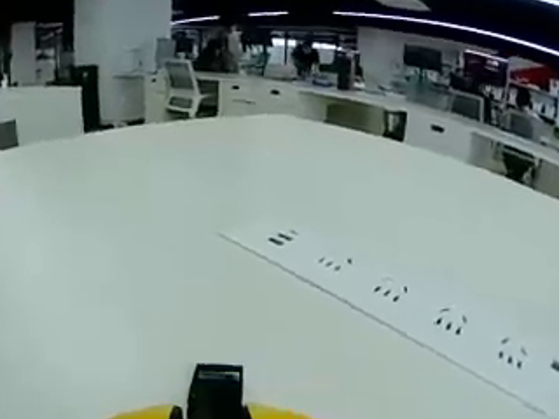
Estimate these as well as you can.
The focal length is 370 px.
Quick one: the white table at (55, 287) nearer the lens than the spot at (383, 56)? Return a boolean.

true

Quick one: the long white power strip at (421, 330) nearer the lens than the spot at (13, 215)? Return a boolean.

true

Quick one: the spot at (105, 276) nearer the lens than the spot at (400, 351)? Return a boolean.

false

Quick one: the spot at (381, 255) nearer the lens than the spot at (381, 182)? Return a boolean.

true

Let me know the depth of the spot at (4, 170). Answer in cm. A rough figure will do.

38

